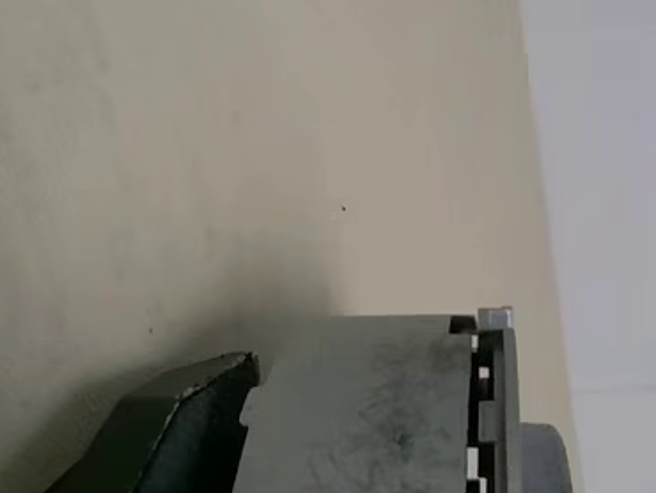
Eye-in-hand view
Along the viewing direction, how far away is pixel (369,352)?
Answer:
About 9.7 cm.
How far into the scene is pixel (121,137), counting from the camera?
Answer:
About 10.4 cm.
Can you estimate how far pixel (121,137) is from pixel (7,178)?
Answer:
About 2.1 cm.
depth of pixel (243,307)
Answer:
About 12.4 cm.
